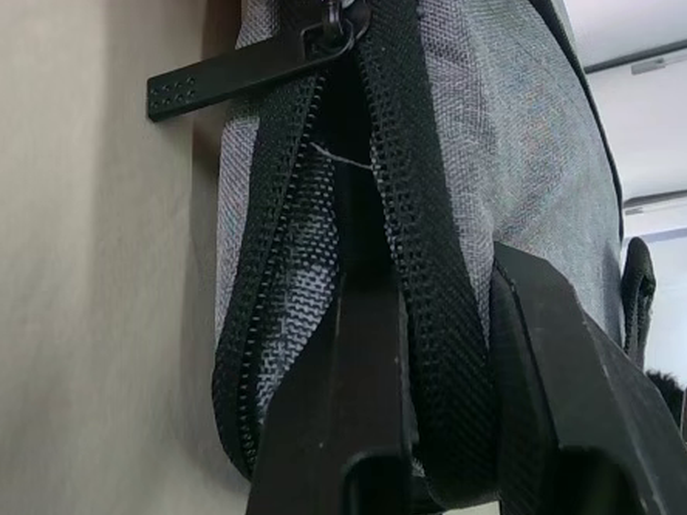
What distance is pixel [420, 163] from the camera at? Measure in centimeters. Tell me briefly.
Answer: In camera coordinates, pixel [420, 163] has a depth of 8.3 centimeters.
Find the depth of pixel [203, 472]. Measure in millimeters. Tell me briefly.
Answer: The distance between the lens and pixel [203, 472] is 104 millimeters.
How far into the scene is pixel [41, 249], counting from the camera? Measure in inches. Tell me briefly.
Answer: The range from the camera to pixel [41, 249] is 3.3 inches.
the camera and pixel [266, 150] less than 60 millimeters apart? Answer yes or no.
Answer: no
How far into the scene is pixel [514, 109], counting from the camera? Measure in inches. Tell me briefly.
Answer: The z-distance from the camera to pixel [514, 109] is 4.7 inches.
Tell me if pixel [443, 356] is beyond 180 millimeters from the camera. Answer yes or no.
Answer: no
